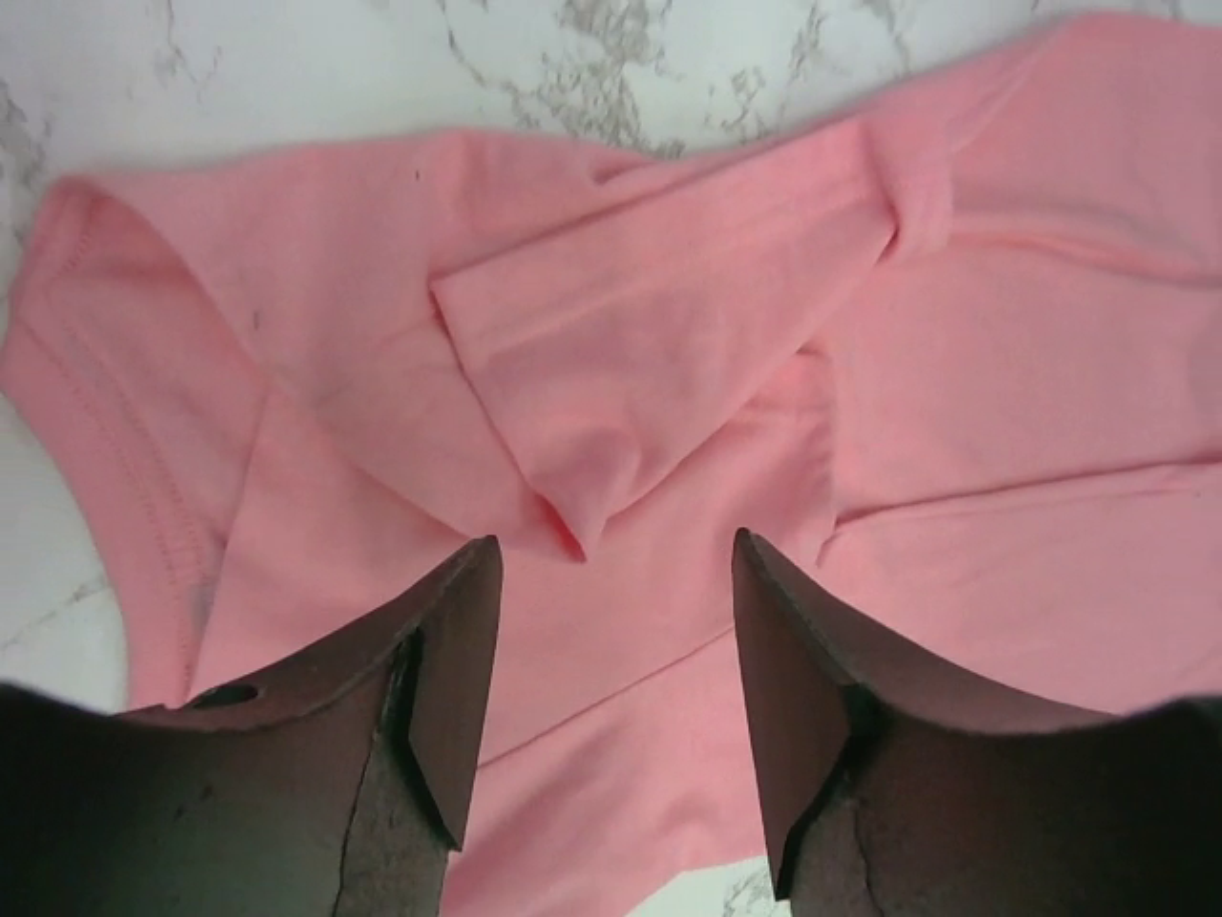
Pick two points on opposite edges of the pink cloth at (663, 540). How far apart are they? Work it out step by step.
Physical span ≈ 24.1 cm
Edges: (601, 148), (715, 862)
Apparent span = √((715 - 601)² + (862 - 148)²) = 723 px
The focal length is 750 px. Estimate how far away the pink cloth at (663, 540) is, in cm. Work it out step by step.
Distance = focal length · physical span / apparent span = 750 · 24.1 / 723 = 25.0 cm
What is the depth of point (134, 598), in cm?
19.4
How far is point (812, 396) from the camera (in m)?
0.257
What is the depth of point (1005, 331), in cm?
28.4
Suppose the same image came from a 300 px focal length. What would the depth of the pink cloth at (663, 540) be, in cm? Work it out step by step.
Distance = focal length · physical span / apparent span = 300 · 24.1 / 723 = 10.0 cm
